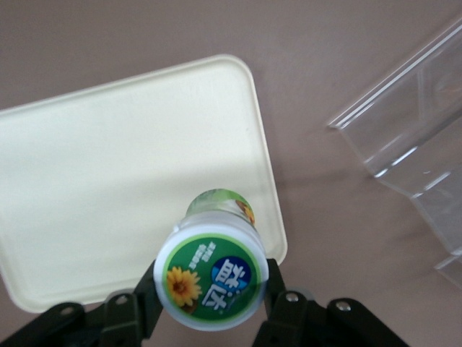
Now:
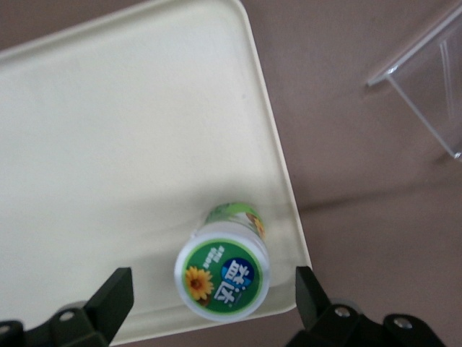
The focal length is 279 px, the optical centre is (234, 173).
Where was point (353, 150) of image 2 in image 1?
[317, 168]
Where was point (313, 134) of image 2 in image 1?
[292, 156]
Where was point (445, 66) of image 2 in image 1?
[377, 117]
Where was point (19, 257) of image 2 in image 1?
[84, 232]
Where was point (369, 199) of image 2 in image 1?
[326, 199]
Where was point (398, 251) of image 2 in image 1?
[342, 233]
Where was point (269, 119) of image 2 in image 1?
[263, 145]
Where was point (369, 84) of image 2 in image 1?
[329, 126]
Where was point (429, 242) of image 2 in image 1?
[361, 228]
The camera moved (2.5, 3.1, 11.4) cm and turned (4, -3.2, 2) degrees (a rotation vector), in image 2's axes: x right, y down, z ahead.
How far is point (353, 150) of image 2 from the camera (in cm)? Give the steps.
Same point in image 1: (317, 168)
Lens distortion: small
With the camera's turn undone = (317, 168) rotated by (-4, 3.2, -2) degrees = (334, 184)
Shift in y = 184 - 150 = 34 px
Pixels from centre = 184 - 173 = 11 px
Depth = (focal length * move down - pixels from centre * move ahead) / shift = (279 * 3.1 - 11 * 11.4) / 34 = (864.9 - 125.4) / 34 = 739.5 / 34 = 21.8 cm
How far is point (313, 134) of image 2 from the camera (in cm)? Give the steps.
Same point in image 1: (292, 156)
Lens distortion: small
With the camera's turn undone = (292, 156) rotated by (-4, 3.2, -2) degrees = (308, 173)
Shift in y = 173 - 134 = 39 px
Pixels from centre = 173 - 173 = 0 px
Depth = (focal length * move down - pixels from centre * move ahead) / shift = (279 * 3.1 - 0 * 11.4) / 39 = (864.9 - 0) / 39 = 864.9 / 39 = 22.2 cm
